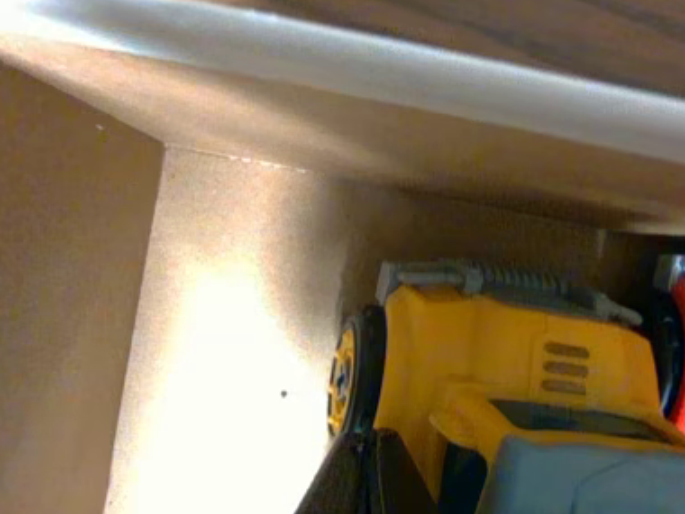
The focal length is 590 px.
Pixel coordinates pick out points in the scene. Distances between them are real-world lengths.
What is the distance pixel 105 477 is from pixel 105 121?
0.089 meters

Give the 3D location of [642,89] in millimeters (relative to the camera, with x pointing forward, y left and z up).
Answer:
(149, -78, 44)

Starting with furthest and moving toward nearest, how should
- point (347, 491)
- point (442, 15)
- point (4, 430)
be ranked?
point (442, 15)
point (4, 430)
point (347, 491)

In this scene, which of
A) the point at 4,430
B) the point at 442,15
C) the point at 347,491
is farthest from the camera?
the point at 442,15

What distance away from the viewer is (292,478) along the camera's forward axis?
0.494 ft

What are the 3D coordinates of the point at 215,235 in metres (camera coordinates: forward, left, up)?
(0.149, 0.032, 0.005)

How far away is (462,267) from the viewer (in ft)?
0.391

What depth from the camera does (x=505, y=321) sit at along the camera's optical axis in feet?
0.341

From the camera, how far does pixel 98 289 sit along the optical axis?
0.424 ft

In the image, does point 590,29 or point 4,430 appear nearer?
point 4,430

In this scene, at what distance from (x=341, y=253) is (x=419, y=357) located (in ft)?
0.166

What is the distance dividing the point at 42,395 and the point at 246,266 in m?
0.054

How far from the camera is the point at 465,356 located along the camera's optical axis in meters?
0.103

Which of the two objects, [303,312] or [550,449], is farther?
[303,312]

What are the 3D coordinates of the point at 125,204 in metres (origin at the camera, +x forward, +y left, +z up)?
(0.133, 0.049, 0.012)

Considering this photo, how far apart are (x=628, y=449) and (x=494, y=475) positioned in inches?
0.78

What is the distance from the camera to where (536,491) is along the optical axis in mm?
79

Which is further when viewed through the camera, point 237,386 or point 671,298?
point 237,386

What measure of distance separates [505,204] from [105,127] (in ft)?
0.293

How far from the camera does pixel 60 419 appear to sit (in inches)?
4.89

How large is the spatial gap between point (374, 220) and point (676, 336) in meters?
0.073

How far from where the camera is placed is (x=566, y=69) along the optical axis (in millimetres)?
149

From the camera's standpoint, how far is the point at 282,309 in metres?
0.149
